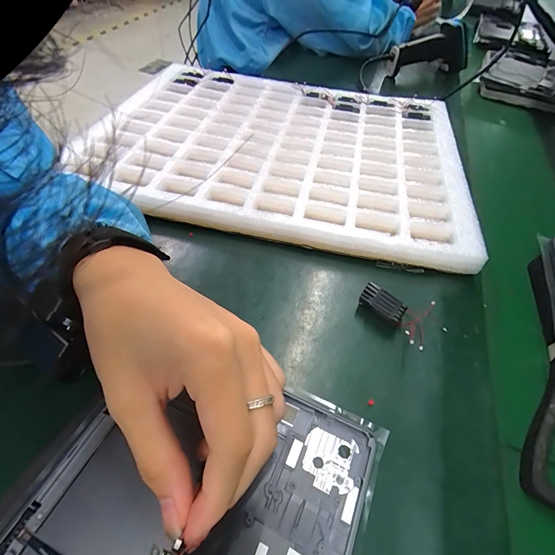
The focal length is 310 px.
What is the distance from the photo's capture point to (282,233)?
330 millimetres

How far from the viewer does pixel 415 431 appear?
0.226 meters

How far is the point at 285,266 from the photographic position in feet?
1.066

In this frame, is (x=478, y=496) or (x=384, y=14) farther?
(x=384, y=14)

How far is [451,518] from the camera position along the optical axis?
194 millimetres

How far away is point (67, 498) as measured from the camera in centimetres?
17.7

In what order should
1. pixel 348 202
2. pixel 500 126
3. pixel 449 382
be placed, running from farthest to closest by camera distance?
pixel 500 126
pixel 348 202
pixel 449 382

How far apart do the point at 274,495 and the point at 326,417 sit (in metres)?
0.055

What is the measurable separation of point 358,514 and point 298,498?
34mm

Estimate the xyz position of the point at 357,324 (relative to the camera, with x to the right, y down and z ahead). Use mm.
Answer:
(74, 43, 285)

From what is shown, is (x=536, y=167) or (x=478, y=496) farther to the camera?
(x=536, y=167)

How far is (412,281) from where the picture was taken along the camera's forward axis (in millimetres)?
323

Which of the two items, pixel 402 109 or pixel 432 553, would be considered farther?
pixel 402 109

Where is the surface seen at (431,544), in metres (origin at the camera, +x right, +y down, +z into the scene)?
(0.093, 0.162, 0.188)

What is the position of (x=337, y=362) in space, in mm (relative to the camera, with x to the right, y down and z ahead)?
(51, 71, 260)

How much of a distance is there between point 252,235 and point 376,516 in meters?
0.260

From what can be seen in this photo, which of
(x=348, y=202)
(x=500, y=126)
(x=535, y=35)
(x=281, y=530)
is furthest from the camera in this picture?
(x=535, y=35)

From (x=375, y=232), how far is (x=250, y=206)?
135 mm

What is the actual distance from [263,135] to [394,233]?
245mm

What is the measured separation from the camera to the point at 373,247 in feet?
1.038

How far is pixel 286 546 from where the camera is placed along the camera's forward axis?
16.8cm

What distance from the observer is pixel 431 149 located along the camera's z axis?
42.7cm

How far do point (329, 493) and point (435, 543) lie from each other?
7.4 centimetres
